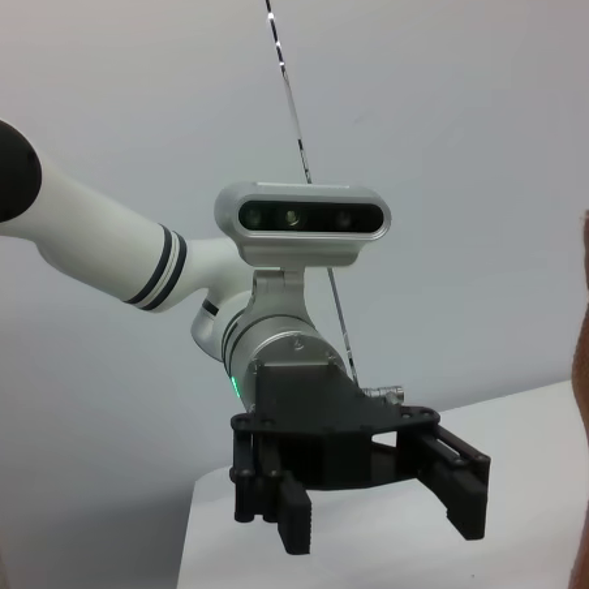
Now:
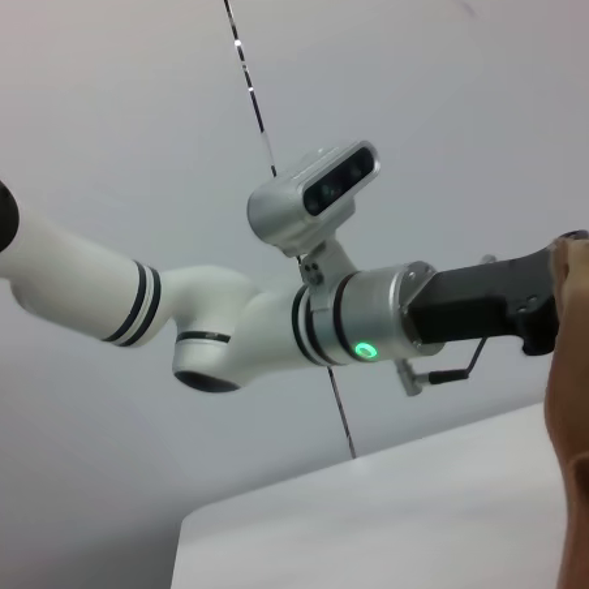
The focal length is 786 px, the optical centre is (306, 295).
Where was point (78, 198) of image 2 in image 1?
[106, 160]
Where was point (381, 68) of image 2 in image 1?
[413, 43]
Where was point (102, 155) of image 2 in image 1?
[131, 119]
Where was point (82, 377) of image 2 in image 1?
[102, 338]
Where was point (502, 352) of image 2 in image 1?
[518, 334]
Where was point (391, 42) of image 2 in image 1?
[424, 17]
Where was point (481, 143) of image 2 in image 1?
[509, 124]
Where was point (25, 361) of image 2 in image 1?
[47, 319]
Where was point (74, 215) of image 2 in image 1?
[101, 177]
